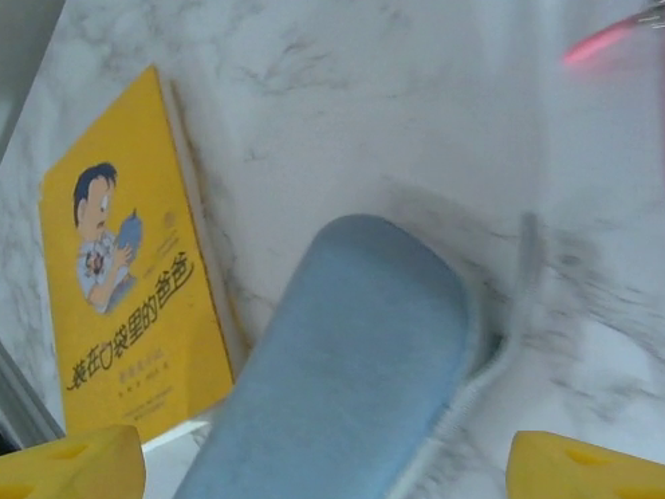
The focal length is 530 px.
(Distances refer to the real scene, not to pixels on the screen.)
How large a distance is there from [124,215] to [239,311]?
0.102m

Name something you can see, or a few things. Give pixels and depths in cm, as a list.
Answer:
- blue pencil case (337, 396): 19.0 cm

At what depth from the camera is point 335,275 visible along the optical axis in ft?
0.639

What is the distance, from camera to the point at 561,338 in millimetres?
189

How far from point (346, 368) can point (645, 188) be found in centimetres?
12.1

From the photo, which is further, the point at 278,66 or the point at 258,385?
the point at 278,66

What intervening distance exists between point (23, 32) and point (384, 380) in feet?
1.601

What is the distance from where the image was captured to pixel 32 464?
7.4cm

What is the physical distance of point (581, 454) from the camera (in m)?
0.081

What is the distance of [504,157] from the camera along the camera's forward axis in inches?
8.29

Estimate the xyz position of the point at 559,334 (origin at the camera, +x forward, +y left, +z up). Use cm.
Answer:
(19.0, -8.1, -3.1)

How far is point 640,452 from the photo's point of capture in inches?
6.73

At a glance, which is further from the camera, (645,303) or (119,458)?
(645,303)

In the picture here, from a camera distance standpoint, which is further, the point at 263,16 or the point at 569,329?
the point at 263,16

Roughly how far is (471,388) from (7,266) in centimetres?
38.6

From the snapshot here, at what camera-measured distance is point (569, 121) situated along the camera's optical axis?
0.199 metres

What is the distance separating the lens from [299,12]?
28.3 cm

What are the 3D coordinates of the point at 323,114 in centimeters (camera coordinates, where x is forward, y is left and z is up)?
(26.3, 0.4, 6.7)
